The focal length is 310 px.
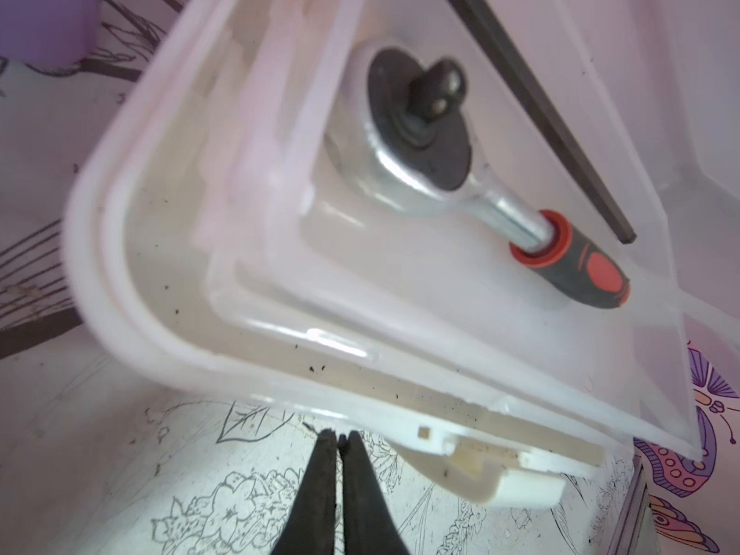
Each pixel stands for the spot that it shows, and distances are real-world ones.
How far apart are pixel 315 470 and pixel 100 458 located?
7.3cm

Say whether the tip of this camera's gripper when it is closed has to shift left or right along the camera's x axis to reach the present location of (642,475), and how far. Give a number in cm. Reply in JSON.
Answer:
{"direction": "right", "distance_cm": 44.5}

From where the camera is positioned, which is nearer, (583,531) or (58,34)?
(58,34)

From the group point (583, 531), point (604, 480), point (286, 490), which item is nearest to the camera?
point (286, 490)

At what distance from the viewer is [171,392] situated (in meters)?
0.107

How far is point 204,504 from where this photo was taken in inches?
4.36

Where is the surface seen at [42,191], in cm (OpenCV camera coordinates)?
(-10.2, -2.5, 8.7)

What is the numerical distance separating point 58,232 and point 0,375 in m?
0.041

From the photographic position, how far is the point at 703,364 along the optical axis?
492 millimetres

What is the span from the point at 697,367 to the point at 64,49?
0.726m

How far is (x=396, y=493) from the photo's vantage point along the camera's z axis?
0.072m

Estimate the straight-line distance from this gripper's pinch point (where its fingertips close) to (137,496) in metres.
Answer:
0.071

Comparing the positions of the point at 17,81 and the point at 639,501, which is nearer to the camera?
the point at 17,81

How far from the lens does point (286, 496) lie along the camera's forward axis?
0.133m

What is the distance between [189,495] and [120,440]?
1.24 inches

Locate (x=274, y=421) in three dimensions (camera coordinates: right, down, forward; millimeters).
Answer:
(-42, 58, 132)

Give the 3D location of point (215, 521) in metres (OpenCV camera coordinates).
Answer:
(-0.058, 0.085, 0.113)

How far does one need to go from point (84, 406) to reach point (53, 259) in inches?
1.74

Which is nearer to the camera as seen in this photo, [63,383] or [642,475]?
[63,383]

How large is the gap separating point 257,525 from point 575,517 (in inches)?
14.42

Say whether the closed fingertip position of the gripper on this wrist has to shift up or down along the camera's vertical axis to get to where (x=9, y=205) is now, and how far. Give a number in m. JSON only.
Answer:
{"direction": "up", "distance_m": 0.069}

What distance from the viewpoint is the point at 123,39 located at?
0.348 ft

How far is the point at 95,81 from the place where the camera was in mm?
99

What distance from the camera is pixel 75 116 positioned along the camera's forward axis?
0.310ft

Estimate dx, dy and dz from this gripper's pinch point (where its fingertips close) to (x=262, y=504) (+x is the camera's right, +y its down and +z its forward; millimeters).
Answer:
(-36, 38, 29)

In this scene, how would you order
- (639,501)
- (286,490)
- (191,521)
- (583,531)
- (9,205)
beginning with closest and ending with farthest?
1. (9,205)
2. (191,521)
3. (286,490)
4. (583,531)
5. (639,501)

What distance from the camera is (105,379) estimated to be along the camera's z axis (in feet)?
0.309
